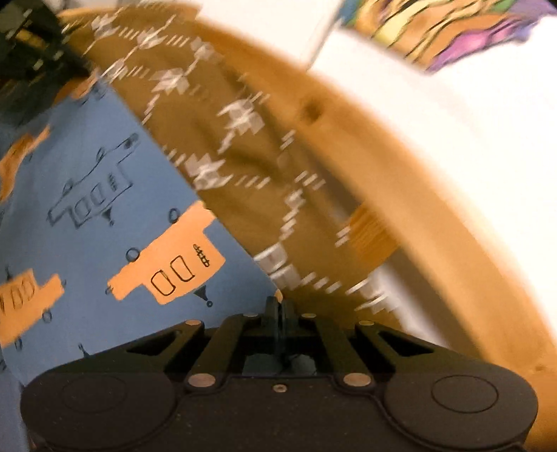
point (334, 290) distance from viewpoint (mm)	189
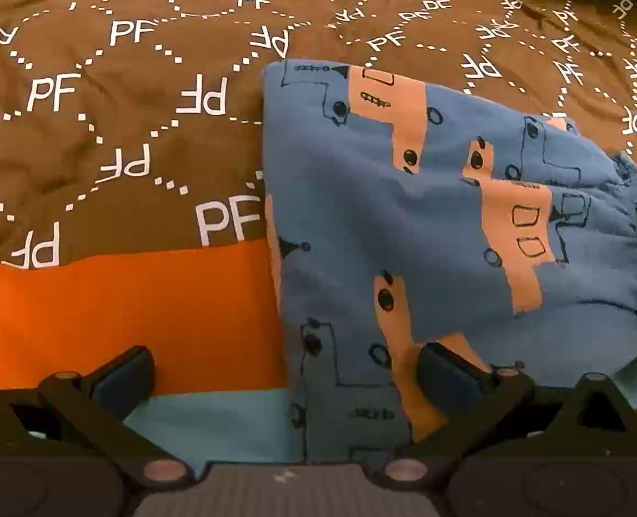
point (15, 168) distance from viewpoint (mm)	174
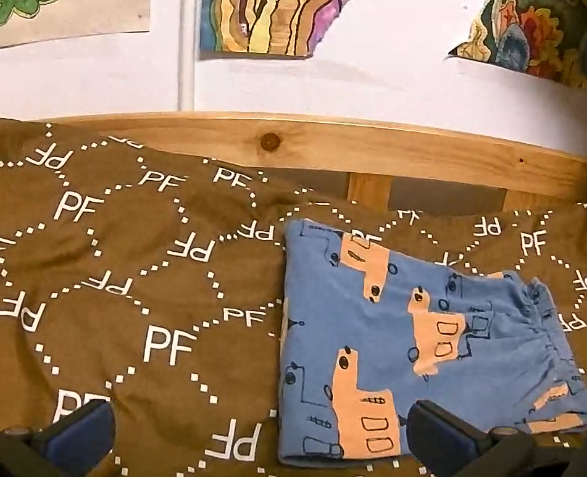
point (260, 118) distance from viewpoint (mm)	451
